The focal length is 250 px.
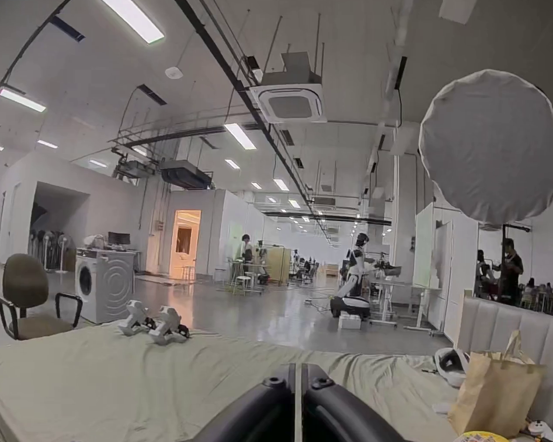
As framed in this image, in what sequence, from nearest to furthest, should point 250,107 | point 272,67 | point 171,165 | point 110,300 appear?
point 110,300 < point 250,107 < point 272,67 < point 171,165

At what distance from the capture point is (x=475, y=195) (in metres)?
1.040

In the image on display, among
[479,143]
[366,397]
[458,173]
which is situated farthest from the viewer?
[458,173]

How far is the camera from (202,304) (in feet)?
14.174

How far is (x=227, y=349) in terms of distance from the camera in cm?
104.6

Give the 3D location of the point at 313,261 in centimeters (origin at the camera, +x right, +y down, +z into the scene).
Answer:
(107.5, 116.9, 712.8)

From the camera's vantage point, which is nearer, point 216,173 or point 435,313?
point 435,313

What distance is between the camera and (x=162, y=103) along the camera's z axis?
6.287 meters

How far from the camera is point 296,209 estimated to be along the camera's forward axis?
7.529 meters

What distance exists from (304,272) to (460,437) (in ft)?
21.885

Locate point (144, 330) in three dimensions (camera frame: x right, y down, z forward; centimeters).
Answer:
(-73.2, 55.9, 113.4)

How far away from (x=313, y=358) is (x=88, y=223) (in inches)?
286.54

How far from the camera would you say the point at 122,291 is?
98.86 inches

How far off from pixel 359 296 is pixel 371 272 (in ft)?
1.694

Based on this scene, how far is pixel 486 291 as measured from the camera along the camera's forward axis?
2.721 metres

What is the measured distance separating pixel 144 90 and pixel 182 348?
6.948 meters

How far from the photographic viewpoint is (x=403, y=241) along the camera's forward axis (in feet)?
18.060

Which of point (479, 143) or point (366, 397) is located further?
point (479, 143)

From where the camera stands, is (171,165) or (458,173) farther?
(171,165)

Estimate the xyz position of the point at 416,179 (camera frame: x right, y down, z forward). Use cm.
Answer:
(359.5, -119.8, 576.5)

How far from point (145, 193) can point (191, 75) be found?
4087 millimetres

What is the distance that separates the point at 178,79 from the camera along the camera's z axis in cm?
537.6

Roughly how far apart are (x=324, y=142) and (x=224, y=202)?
3.692 metres
